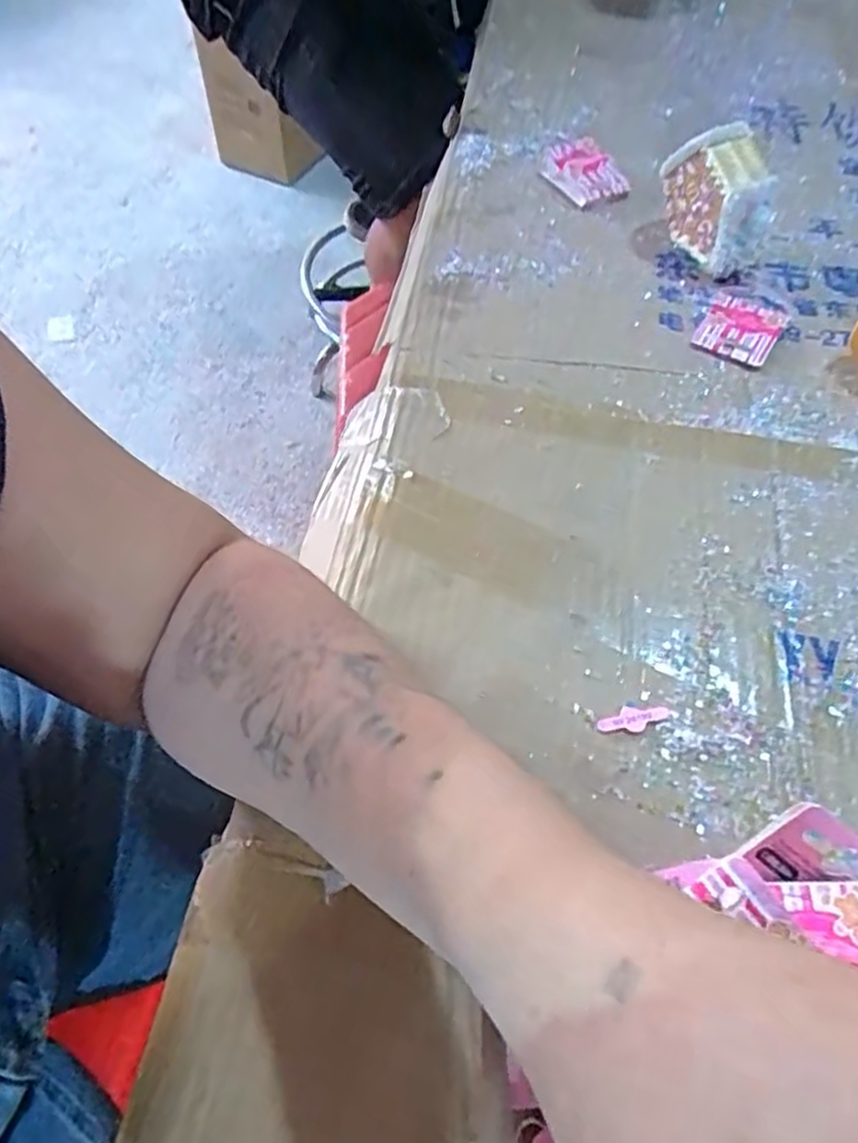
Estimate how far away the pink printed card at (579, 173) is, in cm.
56.1
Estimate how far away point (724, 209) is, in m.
0.468
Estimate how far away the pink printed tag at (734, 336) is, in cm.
46.9
